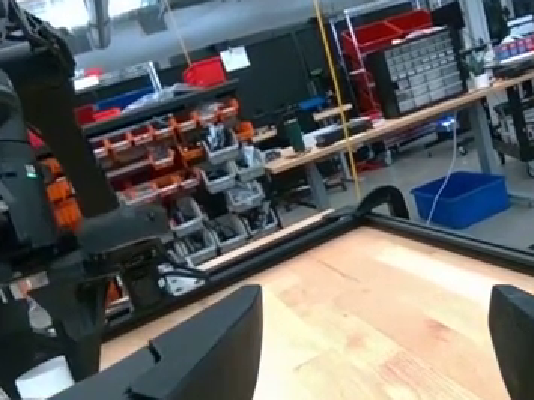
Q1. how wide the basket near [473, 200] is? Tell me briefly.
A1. The width across the basket near [473, 200] works out to 0.53 metres.

